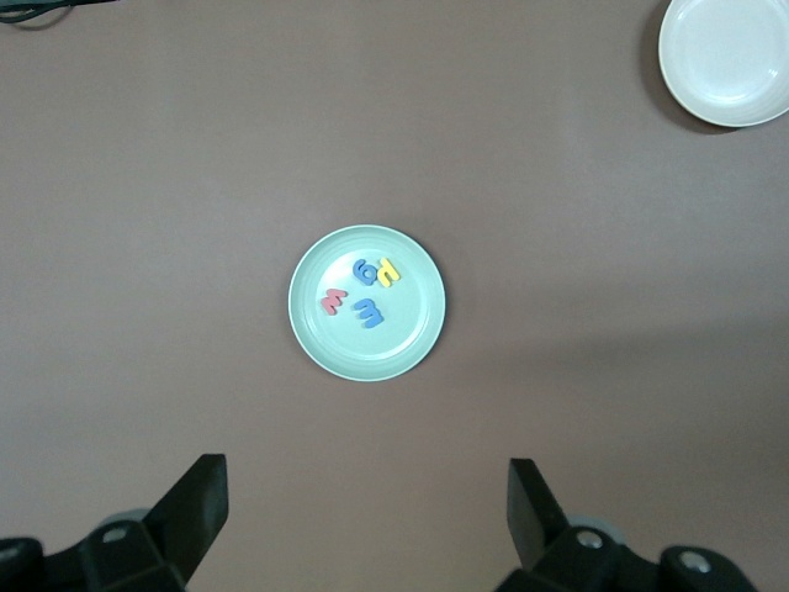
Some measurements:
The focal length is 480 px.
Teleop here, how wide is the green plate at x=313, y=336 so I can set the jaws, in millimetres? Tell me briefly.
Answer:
200 mm, roughly.
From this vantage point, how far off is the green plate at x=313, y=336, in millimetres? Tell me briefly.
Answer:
Somewhere near 626 mm.
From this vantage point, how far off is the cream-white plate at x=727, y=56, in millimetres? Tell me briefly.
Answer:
Approximately 581 mm.
